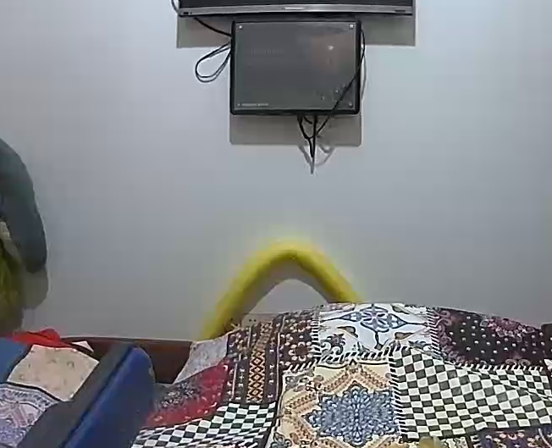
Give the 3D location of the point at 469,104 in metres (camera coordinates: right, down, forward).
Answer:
(0.610, -0.382, 1.548)

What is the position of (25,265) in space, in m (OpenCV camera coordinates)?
(-0.885, 0.150, 1.678)

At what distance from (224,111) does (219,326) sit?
0.703 m

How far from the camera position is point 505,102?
5.036 feet

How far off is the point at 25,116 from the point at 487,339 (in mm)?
1607

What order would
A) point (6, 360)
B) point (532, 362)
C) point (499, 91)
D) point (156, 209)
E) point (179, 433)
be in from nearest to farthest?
point (179, 433)
point (532, 362)
point (6, 360)
point (499, 91)
point (156, 209)

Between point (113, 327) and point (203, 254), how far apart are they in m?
0.450

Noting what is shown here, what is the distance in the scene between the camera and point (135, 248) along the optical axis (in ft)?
5.668

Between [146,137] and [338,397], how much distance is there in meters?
1.194

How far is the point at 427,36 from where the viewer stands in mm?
1515

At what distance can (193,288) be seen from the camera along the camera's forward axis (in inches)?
68.56

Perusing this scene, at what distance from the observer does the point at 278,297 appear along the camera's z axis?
170.8 cm

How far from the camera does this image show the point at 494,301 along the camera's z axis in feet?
5.530

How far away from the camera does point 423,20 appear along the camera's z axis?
1.505m

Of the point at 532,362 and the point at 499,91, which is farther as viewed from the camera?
the point at 499,91

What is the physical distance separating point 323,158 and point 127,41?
2.478ft

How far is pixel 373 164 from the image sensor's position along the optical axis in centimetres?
161.4

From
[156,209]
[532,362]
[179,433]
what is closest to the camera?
[179,433]

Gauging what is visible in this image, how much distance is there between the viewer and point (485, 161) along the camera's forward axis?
158.2 centimetres

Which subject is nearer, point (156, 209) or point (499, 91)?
point (499, 91)

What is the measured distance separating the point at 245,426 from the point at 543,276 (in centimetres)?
139.2

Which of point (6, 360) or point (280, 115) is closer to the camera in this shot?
point (6, 360)

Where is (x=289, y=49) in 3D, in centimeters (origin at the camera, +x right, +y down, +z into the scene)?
(2.9, -51.5, 148.9)
